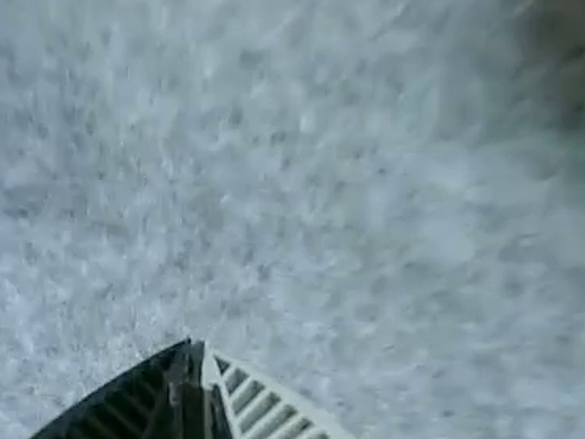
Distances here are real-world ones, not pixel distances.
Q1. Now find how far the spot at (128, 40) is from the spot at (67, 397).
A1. The distance is about 78mm.

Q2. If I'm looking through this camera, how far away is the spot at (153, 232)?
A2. I'd say 153mm.

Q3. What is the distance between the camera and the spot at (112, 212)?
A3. Somewhere near 151mm.

